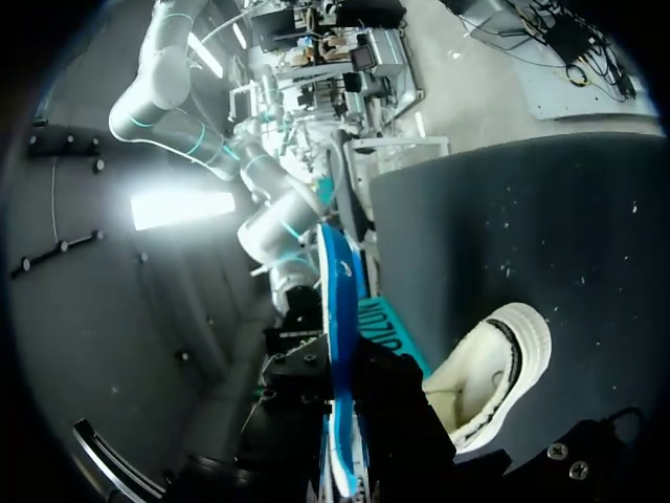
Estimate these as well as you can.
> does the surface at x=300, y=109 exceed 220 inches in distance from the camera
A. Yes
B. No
B.
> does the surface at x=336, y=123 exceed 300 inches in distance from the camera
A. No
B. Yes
A.
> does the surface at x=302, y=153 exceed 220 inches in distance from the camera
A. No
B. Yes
A.
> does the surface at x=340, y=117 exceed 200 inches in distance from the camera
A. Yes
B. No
B.
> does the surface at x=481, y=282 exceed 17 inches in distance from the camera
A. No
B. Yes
A.
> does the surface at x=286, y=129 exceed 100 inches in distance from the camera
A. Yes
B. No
B.
